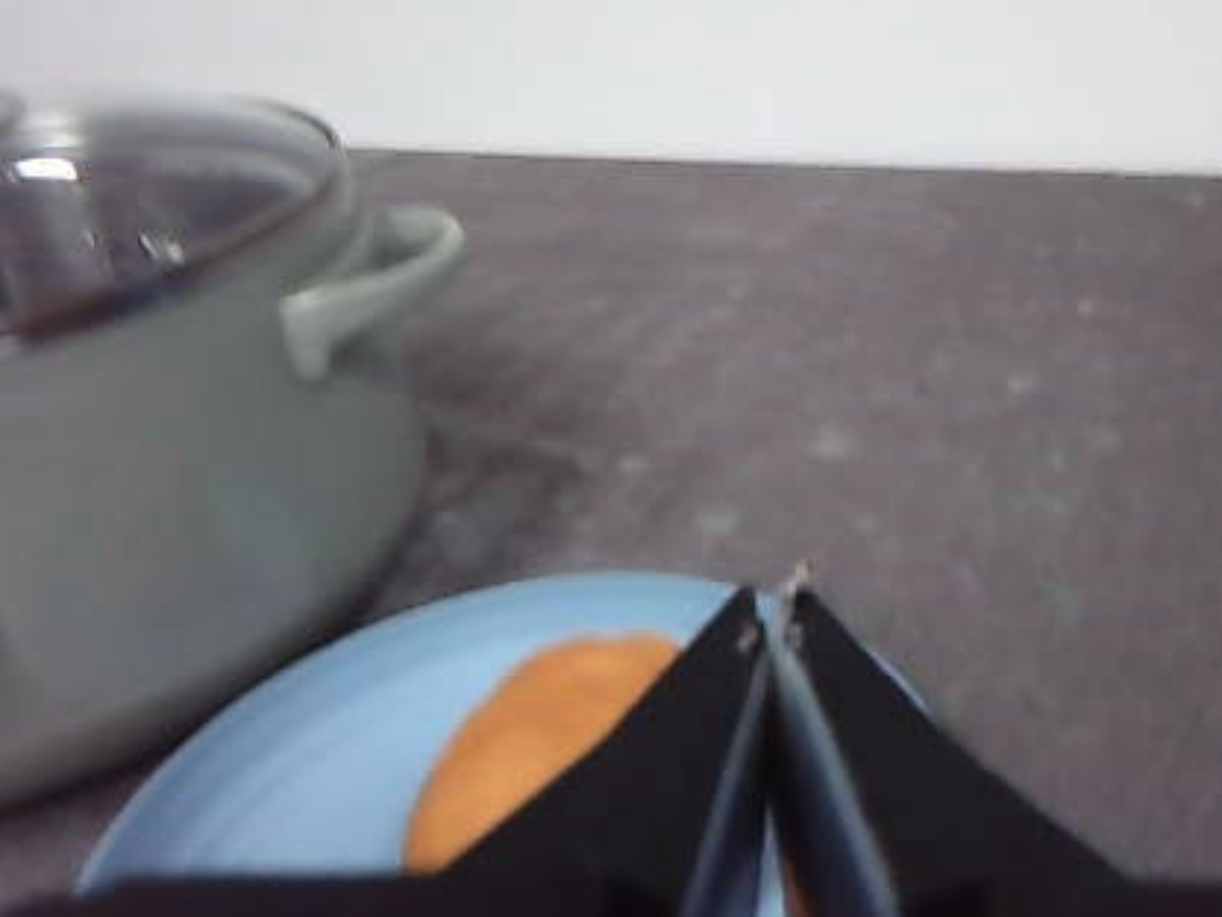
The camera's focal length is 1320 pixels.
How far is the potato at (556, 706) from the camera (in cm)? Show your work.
Actual size ≈ 7.0 cm
Endpoints: (408, 828), (647, 633)
Size in pixels = sqrt((647 - 408)^2 + (828 - 633)^2) = 308 px
Depth = focal length * actual size / size in pixels = 1320 * 7.0 / 308 = 30.0 cm
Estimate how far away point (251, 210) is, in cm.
45.3
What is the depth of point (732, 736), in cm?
9.8
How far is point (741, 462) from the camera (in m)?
0.500
